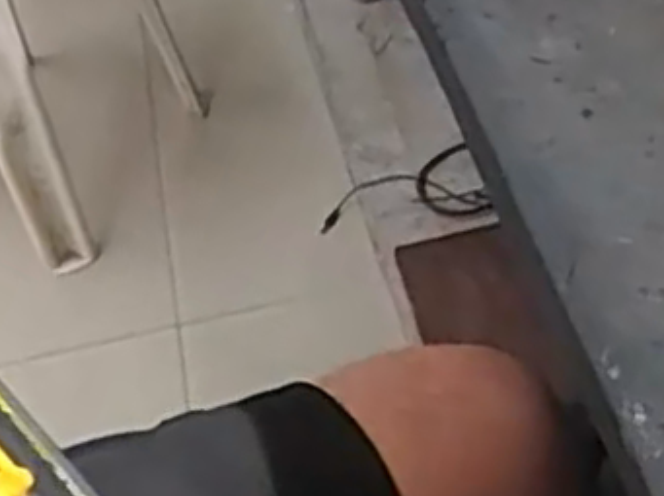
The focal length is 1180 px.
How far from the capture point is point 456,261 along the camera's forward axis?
1.31 meters

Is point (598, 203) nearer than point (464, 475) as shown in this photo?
Yes

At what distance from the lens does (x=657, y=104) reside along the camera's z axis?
372 millimetres

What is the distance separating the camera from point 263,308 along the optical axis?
132.7 centimetres

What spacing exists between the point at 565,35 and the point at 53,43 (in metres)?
1.31

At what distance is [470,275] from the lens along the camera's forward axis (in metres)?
1.29

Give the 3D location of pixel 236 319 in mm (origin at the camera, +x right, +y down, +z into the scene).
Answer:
(-106, 79, 1321)

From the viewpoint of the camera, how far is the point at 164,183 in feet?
5.02

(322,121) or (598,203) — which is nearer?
(598,203)

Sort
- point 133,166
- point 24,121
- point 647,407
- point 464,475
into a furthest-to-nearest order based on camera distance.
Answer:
point 133,166, point 24,121, point 464,475, point 647,407

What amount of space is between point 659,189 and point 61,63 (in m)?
1.36

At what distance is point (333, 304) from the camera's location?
1318 mm

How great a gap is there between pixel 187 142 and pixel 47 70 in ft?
0.70

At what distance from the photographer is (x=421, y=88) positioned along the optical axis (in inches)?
62.83

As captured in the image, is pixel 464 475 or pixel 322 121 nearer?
pixel 464 475

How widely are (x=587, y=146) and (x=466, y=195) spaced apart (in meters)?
1.02

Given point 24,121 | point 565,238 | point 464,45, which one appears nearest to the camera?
point 565,238

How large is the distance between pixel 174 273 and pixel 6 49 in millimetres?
319

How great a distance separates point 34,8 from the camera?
159.6 centimetres

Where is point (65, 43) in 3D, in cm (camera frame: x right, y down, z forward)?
(-36.1, -27.8, 159.8)

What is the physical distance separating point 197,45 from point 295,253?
0.46 metres

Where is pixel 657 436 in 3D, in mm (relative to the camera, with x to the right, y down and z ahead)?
(80, 46, 291)

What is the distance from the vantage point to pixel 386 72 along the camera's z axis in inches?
65.32
